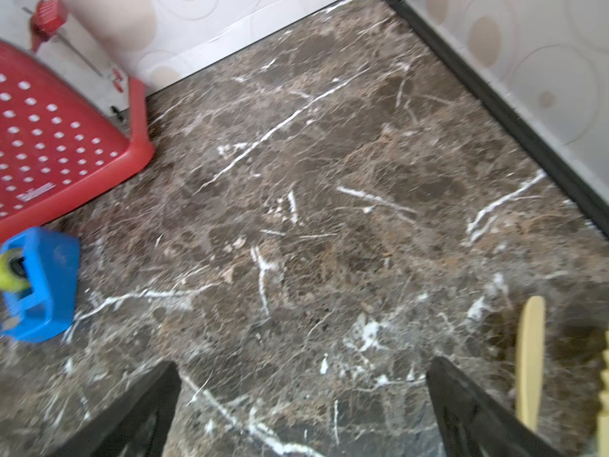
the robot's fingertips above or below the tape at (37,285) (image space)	below
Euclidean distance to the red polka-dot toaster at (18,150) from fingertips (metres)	0.382
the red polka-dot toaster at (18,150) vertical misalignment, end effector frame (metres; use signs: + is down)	-0.034
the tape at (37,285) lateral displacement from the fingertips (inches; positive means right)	-11.8
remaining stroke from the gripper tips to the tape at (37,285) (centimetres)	16.2
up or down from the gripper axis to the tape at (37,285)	down
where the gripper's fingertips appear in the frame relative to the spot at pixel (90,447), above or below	above
